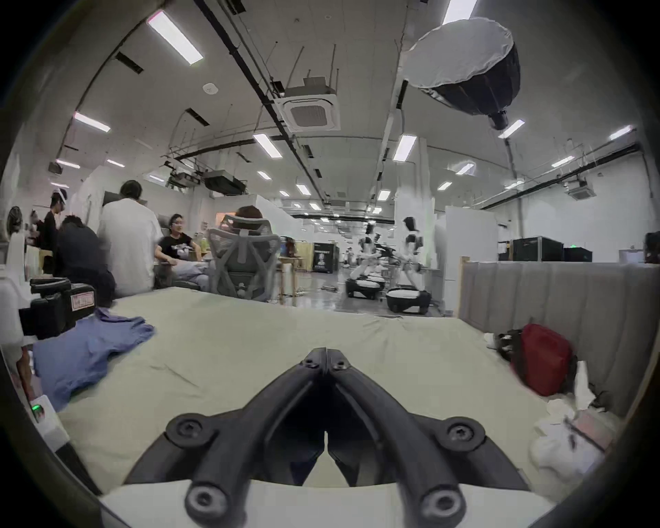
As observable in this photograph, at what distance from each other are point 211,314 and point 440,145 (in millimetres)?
7296

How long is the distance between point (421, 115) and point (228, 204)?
7.03m

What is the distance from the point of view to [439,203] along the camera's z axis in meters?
6.10

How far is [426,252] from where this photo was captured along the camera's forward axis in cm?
333.8

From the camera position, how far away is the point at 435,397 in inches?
13.58

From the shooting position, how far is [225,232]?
1103 millimetres

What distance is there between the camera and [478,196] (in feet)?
19.06

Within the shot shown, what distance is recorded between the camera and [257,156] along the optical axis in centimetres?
622.3

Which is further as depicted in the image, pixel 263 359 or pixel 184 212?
pixel 184 212

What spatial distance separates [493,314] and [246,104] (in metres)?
6.32

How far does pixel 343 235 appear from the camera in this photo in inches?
297.21

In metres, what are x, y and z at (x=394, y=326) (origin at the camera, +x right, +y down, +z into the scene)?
(0.306, 0.298, 0.877)

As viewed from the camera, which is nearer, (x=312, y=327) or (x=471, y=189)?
(x=312, y=327)

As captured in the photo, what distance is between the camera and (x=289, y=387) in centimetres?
7.3

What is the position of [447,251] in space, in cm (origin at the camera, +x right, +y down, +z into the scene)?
(186.8, -20.9, 276.1)

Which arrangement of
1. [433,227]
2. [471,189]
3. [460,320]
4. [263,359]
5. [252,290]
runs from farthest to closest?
[471,189] → [433,227] → [252,290] → [460,320] → [263,359]

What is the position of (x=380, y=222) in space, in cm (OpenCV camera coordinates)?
(190.3, -156.6, 715.7)

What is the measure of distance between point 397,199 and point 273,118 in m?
4.30

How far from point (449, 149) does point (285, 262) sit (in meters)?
6.72

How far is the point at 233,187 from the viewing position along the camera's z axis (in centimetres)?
623.7

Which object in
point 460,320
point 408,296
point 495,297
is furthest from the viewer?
point 408,296

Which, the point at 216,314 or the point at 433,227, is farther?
the point at 433,227

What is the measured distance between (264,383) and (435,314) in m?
3.02
